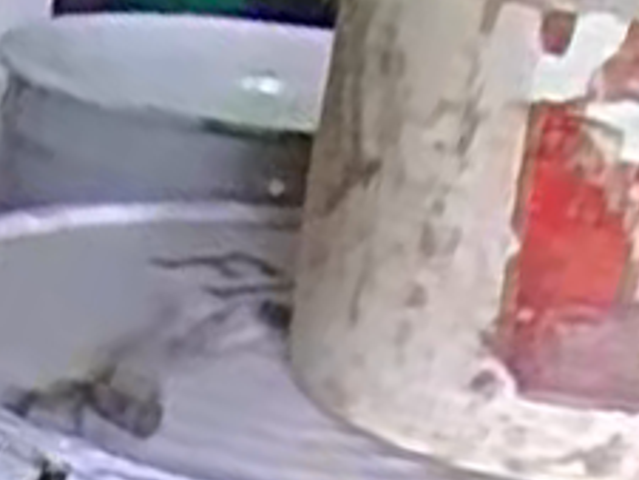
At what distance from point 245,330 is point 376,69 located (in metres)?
0.128

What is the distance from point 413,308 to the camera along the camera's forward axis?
598mm

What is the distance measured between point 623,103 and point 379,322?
4.10 inches

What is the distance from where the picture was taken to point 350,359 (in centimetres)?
61.5

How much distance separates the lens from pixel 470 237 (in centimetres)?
57.5

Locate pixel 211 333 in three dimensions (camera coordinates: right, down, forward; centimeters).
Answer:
(-3.5, 3.1, 68.4)

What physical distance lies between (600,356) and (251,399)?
0.121 m

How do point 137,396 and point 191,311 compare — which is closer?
point 137,396

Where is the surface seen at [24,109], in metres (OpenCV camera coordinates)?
(-0.151, -0.067, 1.069)

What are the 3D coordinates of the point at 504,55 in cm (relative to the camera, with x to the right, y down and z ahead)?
(4.9, -4.9, 55.5)

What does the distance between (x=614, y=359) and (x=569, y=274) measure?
1.18 inches

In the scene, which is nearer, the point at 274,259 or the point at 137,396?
the point at 137,396

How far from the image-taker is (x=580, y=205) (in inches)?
21.97

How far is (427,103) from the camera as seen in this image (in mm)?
587

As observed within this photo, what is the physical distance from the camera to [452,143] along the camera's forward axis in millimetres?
579

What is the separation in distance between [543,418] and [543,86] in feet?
0.327

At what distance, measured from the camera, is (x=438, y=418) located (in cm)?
59.4

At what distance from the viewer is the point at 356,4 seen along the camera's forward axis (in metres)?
0.592

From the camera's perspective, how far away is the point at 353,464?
59.9 centimetres

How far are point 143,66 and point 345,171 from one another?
0.700m
